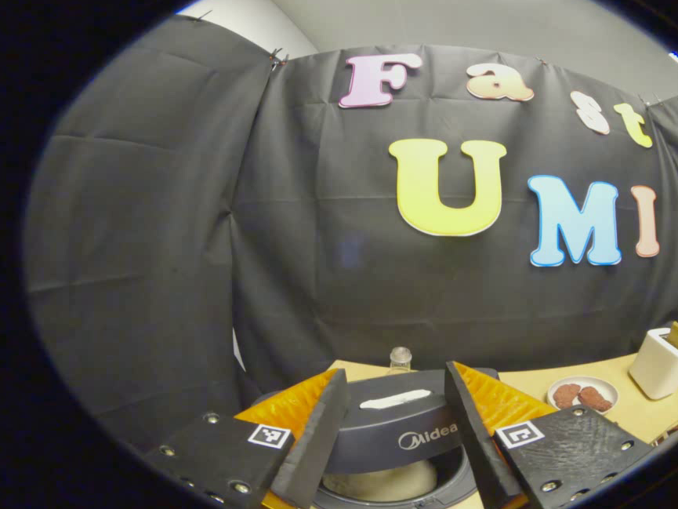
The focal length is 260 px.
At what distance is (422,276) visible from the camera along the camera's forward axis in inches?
26.27

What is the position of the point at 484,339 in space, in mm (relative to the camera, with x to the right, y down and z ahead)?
(418, 298, 615)

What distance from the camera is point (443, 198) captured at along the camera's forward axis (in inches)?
25.41

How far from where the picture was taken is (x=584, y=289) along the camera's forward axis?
0.493 m

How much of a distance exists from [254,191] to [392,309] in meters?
0.619

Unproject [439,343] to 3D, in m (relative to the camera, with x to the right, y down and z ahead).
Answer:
(0.286, 0.305, 0.659)

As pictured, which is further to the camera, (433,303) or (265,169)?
(265,169)

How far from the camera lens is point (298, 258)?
2.494 ft

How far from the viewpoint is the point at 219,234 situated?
77.3cm

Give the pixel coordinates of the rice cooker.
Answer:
[395, 437]

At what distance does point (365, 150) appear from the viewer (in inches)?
27.88

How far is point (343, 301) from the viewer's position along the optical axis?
2.413 ft

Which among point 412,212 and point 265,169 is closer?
point 412,212

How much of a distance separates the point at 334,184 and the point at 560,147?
30.67 inches

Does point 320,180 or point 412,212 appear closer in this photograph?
point 412,212

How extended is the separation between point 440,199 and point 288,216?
1.502 ft

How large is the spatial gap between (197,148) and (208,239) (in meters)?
0.337

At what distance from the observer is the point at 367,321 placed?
0.720 meters
